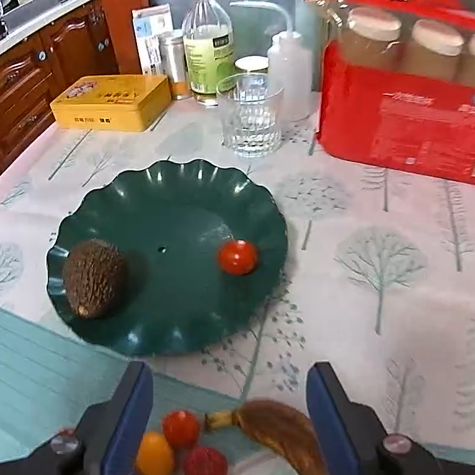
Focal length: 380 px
Operator: Kindly provide the distance between the brown banana at (270,423) and the red tomato at (181,428). Use centimeters.
Robot: I get 6.5 cm.
Operator: Jaw opening for the red tomato at (181,428)? Use centimeters.
Robot: Somewhere near 2.8 cm.
Operator: The cherry tomato at (239,255) — depth? Use centimeters.
Robot: The camera is 33.8 cm from the cherry tomato at (239,255).
Operator: I need to know which is nearer the camera, the brown banana or the rough dark fruit at (95,271).
Robot: The brown banana is closer to the camera.
Operator: What is the depth value of the red tomato at (181,428)? Use centimeters.
Robot: 26.0 cm from the camera.
